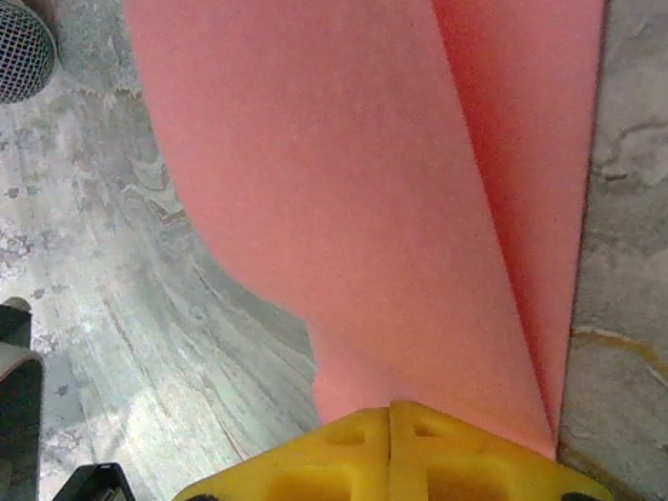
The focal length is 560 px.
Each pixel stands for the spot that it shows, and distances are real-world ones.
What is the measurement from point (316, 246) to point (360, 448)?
0.04 metres

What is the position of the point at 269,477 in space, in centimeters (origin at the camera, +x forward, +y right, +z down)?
(7.2, -0.8, 2.8)

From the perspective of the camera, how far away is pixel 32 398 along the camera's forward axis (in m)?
0.10

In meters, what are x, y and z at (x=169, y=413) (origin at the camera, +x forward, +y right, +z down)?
(0.266, -0.075, 0.074)

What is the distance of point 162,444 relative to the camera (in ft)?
0.99

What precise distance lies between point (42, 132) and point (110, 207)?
184 millimetres

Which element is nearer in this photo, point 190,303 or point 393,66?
point 393,66

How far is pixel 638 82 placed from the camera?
0.05 metres

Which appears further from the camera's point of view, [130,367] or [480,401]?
[130,367]

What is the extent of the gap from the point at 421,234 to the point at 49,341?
2.226 feet

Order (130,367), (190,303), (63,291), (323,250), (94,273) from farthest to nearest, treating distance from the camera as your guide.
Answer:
(63,291), (94,273), (130,367), (190,303), (323,250)

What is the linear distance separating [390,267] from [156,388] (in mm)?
223

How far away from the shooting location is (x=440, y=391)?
0.09 meters

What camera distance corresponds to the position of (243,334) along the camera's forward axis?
0.16m

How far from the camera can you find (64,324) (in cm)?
59.7

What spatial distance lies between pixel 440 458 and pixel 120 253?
23.5 cm

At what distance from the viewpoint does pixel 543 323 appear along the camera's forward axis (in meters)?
0.07

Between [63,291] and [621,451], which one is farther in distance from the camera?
[63,291]

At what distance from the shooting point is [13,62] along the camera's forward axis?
0.875 ft

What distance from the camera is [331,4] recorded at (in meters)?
0.08

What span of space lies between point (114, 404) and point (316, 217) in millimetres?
379

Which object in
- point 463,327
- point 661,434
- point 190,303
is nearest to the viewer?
point 661,434

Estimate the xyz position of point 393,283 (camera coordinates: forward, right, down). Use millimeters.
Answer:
(86, 9, 5)
